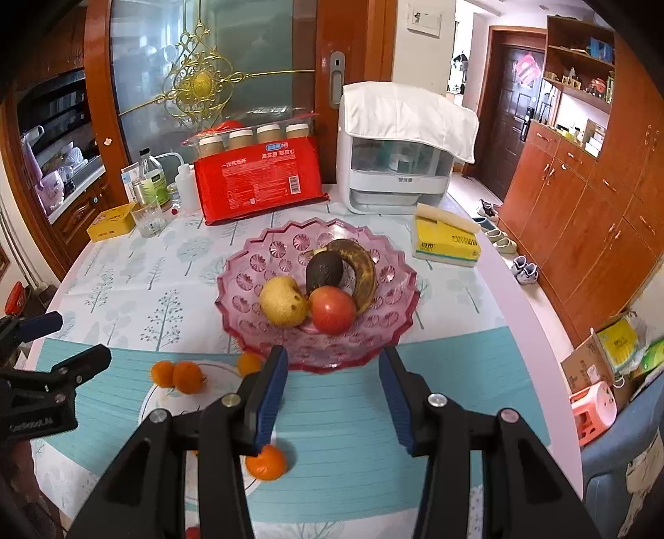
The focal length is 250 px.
Operator: In Hebrew reading order, which of the brown banana or the red package would be read last?
Robot: the red package
Operator: If a function returns true when its first argument is farther from the camera, does `check(the orange near 266,462, the pear)` return true?
Robot: no
Operator: First claim: the dark avocado is closer to the camera than the orange near 266,462. Second claim: the orange near 266,462 is closer to the camera than the dark avocado. Which should be rejected, the second claim or the first claim?
Robot: the first claim
Operator: Suppose a person claims the pear is closer to the lens than the red package. Is that person wrong or right?
Robot: right
Operator: Ranking the objects by how close they appear to the image's bottom edge, closest first, does the brown banana rank above the orange near 266,462?
Robot: no
